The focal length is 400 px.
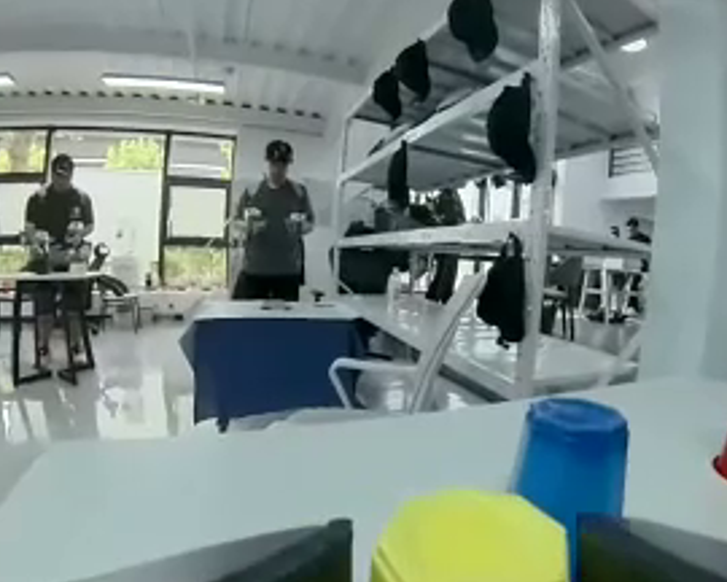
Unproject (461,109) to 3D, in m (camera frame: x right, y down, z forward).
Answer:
(0.300, -0.600, 1.245)

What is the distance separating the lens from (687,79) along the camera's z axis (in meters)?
0.88

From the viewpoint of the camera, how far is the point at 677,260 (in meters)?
0.94

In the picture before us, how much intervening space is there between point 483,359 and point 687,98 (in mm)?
1015

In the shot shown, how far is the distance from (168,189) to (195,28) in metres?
2.04

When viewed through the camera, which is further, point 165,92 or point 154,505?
point 165,92

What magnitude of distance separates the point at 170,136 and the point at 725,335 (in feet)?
18.34

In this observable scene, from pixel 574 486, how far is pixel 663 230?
3.867 feet

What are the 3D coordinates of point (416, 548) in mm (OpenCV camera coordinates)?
(9, 54, 75)

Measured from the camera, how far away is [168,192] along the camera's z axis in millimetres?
4868

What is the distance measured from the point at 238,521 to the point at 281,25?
13.278 feet

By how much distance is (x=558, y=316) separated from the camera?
12.529 feet

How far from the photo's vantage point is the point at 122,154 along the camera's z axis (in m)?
4.75

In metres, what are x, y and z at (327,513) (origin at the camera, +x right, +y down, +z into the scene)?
(-0.025, 0.126, 0.216)

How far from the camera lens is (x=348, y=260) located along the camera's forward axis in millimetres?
2779

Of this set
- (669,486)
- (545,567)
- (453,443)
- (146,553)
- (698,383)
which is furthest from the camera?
(698,383)

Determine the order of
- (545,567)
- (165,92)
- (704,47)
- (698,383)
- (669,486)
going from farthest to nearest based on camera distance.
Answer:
(165,92) → (704,47) → (698,383) → (669,486) → (545,567)

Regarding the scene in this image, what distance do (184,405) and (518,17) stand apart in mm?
2663

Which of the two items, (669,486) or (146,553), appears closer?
(146,553)

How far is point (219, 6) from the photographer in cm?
304.9

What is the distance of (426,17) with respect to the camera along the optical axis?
2.76 metres

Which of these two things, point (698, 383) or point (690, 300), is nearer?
point (698, 383)

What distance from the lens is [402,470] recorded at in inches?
10.42
